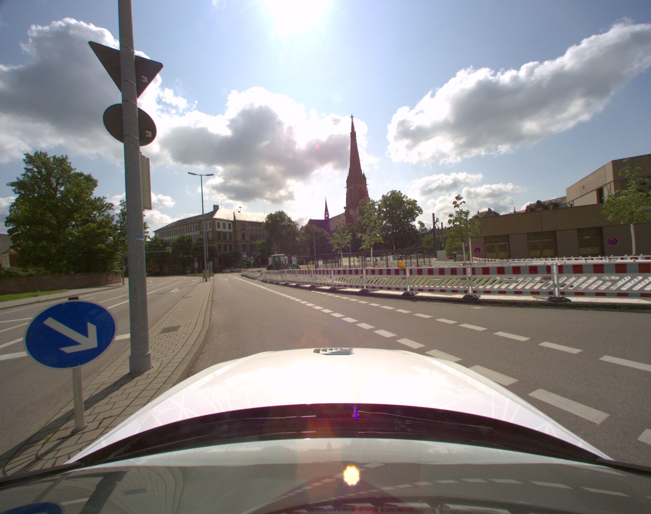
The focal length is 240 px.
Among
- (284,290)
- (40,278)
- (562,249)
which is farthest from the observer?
(40,278)

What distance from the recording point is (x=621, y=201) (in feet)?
41.2

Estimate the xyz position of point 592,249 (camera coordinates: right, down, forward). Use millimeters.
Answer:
(19852, -426, 18409)

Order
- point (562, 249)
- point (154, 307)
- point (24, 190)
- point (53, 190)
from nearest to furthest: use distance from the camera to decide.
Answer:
point (154, 307), point (562, 249), point (24, 190), point (53, 190)

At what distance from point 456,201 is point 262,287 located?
14313mm

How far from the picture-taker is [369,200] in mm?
17286

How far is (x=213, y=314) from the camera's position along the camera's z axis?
7461 mm

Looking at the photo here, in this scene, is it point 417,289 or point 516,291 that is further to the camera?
point 417,289

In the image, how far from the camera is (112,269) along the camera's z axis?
48.6 m

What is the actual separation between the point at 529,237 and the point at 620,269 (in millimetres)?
16612

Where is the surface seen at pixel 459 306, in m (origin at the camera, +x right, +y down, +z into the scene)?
(3.79, 1.47, 7.14)

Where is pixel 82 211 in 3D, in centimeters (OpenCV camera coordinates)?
(-4389, -772, 4323)

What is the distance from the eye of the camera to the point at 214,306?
30.1 feet

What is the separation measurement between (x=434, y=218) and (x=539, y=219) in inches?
517

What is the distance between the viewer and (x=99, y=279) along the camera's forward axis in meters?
41.2

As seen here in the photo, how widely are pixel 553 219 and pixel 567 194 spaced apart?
10.1m

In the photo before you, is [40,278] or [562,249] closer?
[562,249]

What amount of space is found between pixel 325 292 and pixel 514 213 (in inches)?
730

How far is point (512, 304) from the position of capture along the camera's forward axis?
285 inches

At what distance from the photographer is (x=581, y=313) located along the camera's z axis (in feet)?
18.2

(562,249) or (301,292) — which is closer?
(301,292)

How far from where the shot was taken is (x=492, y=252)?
2151cm

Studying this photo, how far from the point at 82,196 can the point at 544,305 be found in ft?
199
